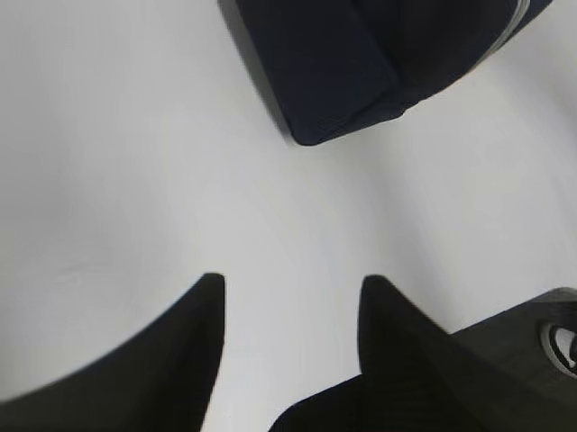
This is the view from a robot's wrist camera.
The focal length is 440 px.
1. What offset, measured in the gripper's frame, separates the fingertips from the bag at <352, 71> in metres?
0.047 m right, 0.042 m up, 0.269 m forward.
